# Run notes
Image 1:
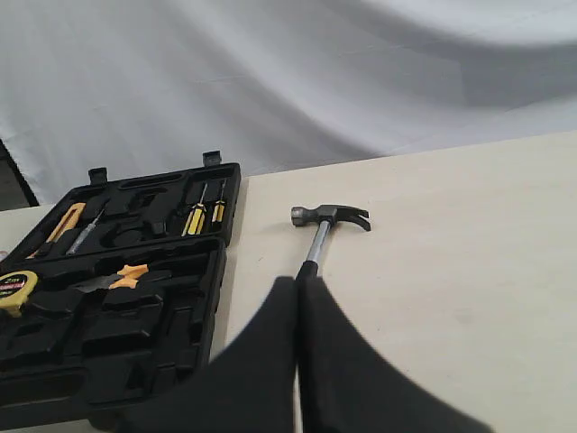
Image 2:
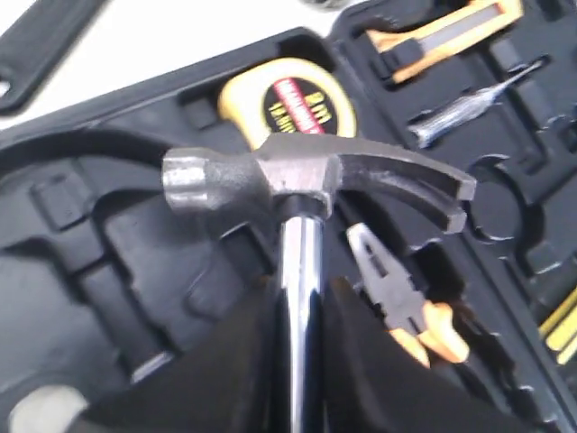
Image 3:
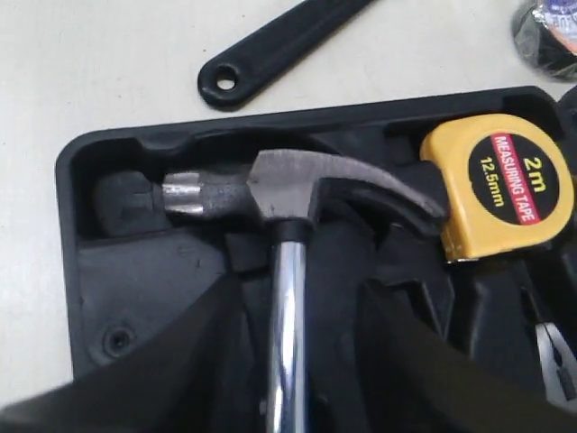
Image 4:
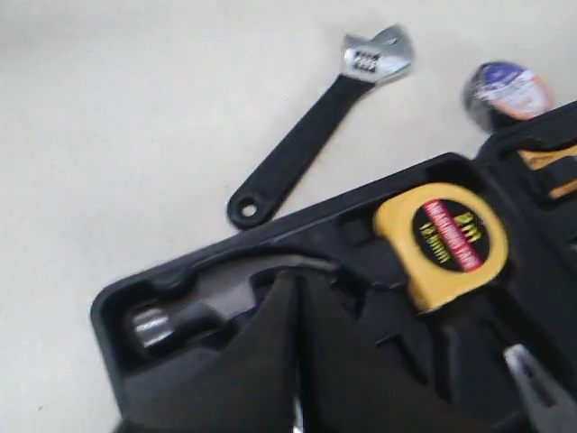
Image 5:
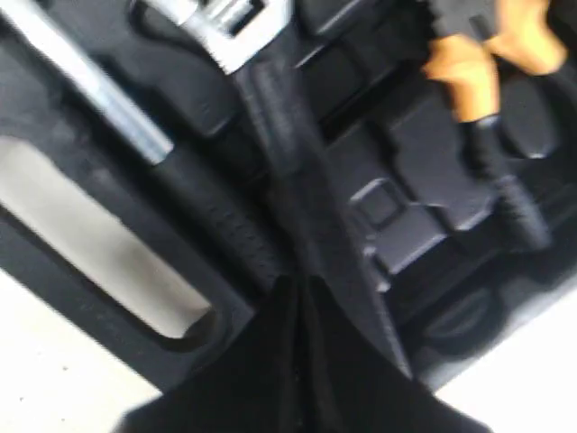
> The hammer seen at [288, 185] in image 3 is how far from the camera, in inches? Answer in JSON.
{"result_in": 5.8}
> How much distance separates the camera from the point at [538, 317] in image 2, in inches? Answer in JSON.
{"result_in": 10.2}
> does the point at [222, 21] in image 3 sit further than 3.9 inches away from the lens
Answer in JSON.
{"result": true}
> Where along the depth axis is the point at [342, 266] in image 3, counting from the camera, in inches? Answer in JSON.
{"result_in": 6.6}
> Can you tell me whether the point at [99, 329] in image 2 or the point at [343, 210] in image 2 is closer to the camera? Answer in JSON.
{"result": "point at [99, 329] in image 2"}
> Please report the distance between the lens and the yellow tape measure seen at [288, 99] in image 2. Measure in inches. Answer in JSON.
{"result_in": 8.3}
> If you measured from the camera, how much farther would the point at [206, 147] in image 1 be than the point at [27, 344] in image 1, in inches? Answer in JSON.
{"result_in": 16.8}
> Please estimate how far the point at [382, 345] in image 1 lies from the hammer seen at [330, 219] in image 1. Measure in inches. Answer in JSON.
{"result_in": 7.6}
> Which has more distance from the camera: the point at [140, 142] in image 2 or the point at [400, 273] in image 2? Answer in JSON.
{"result": "point at [400, 273] in image 2"}
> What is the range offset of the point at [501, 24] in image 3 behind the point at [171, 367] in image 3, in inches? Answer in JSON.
{"result_in": 7.0}
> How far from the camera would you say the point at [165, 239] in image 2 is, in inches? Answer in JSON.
{"result_in": 7.1}
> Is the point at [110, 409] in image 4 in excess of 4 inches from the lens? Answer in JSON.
{"result": true}
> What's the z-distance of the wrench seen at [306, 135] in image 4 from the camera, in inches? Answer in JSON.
{"result_in": 10.6}
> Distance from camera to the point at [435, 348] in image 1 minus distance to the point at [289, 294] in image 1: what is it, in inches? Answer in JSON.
{"result_in": 9.6}
